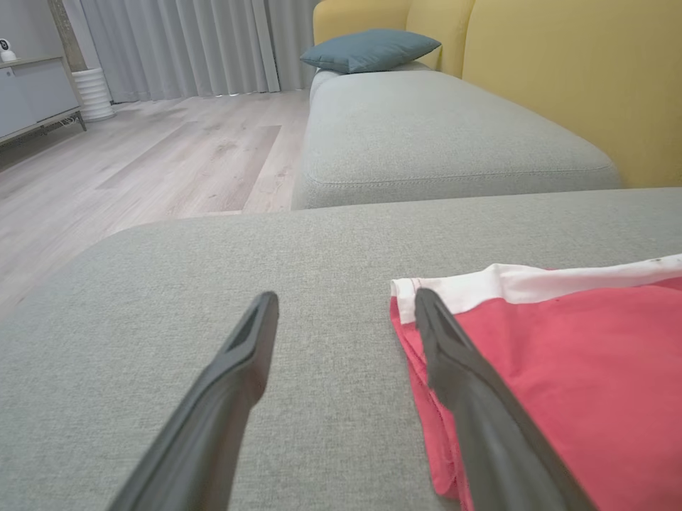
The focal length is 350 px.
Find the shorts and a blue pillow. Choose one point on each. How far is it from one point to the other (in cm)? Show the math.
Shorts: pixel (601, 370), depth ≈ 16.0 cm
Blue pillow: pixel (366, 50), depth ≈ 144.5 cm
Offset across the image ≈ 98.2 cm
Depth offset = 144.5 − 16.0 = 128.5 cm
Distance = √(offset across the image² + depth offset²) = √(98.2² + 128.5²) = 161.7 cm
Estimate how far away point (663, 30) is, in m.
0.508
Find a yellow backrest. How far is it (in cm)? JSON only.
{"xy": [636, 85], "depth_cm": 56.8}
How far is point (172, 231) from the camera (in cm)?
38.1
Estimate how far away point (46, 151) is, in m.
2.089
